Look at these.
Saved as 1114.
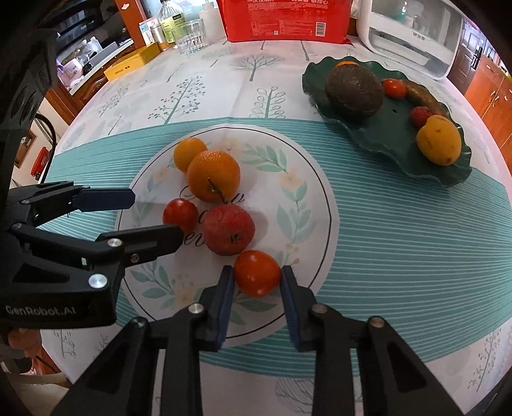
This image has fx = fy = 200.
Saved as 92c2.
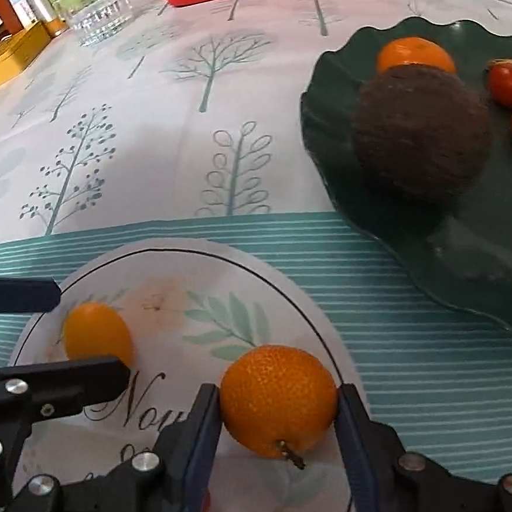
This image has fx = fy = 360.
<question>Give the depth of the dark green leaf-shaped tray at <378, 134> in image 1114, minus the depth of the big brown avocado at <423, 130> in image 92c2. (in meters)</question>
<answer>0.048</answer>
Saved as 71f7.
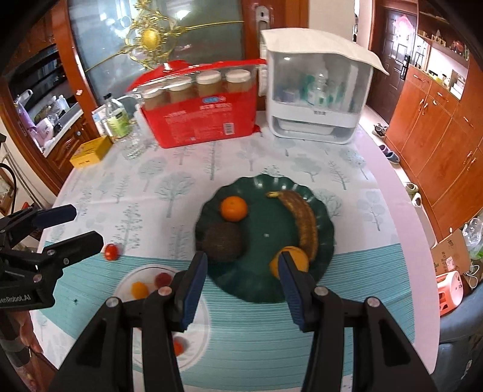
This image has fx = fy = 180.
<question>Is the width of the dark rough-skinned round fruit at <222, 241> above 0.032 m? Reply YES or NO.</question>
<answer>YES.</answer>
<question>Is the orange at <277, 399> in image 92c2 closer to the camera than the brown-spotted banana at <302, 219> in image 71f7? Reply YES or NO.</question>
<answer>YES.</answer>
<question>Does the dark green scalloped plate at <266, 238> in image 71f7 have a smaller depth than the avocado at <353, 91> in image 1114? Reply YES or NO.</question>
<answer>NO.</answer>
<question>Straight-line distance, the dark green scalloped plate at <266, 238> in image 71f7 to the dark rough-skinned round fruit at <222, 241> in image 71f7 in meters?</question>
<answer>0.088</answer>
